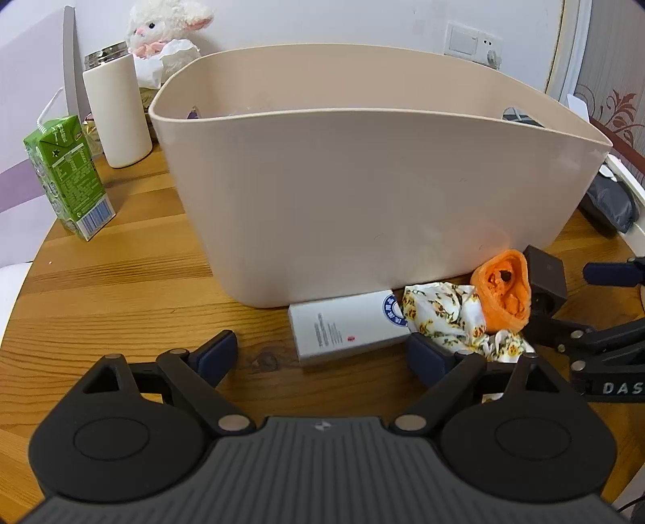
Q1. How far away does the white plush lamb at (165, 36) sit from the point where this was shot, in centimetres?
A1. Around 32.6 cm

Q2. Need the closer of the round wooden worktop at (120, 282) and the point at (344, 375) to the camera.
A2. The point at (344, 375)

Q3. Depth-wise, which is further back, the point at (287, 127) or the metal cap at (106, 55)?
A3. The metal cap at (106, 55)

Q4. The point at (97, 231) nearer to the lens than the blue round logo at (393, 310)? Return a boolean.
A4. False

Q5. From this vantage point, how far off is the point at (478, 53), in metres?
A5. Around 0.521 m

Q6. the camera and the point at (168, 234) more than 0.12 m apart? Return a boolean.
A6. True

